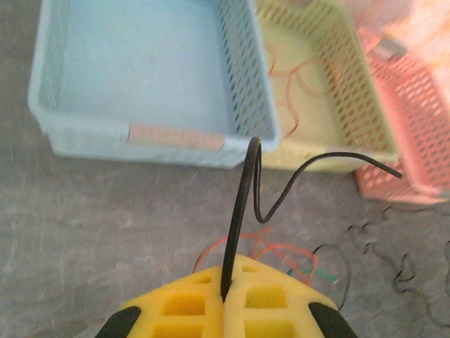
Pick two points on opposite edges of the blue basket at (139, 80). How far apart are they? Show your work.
Real size ≈ 21.3 cm
Edges: (30, 83), (268, 83)
Apparent size = 268 - 30 = 238 px
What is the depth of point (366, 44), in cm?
49.1
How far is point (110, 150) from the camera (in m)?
0.250
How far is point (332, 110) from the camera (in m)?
0.467
